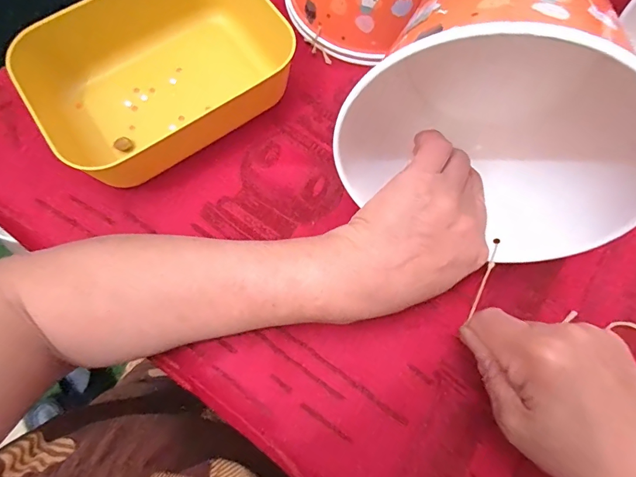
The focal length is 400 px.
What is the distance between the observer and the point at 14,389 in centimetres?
20.7

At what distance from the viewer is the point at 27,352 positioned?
20.9 cm

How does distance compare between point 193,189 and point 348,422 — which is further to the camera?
point 193,189

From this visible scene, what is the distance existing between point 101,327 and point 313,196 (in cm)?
17.6

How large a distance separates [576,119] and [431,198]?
13.5 centimetres

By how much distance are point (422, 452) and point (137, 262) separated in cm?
22.1

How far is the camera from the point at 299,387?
279 millimetres

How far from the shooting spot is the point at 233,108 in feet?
0.964

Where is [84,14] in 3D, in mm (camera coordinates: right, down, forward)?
(-187, -179, 296)

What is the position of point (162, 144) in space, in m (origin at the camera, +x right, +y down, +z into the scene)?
(-0.110, -0.066, 0.268)

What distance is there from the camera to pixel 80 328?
21.9 centimetres

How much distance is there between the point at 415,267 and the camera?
247 millimetres

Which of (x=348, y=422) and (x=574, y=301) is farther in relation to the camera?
(x=574, y=301)

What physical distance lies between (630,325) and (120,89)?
44.2 centimetres

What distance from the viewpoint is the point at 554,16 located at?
175mm

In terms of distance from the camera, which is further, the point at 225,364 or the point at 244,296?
the point at 225,364

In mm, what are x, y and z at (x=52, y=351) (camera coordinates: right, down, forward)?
(-150, 63, 219)

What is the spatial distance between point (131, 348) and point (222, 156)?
161 mm

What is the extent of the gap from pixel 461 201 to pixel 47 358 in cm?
26.2

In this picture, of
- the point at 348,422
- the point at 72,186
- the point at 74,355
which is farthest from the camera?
the point at 72,186

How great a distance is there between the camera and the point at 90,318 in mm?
220

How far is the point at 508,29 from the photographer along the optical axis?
16.1 cm

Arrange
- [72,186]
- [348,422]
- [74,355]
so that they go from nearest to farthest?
[74,355]
[348,422]
[72,186]
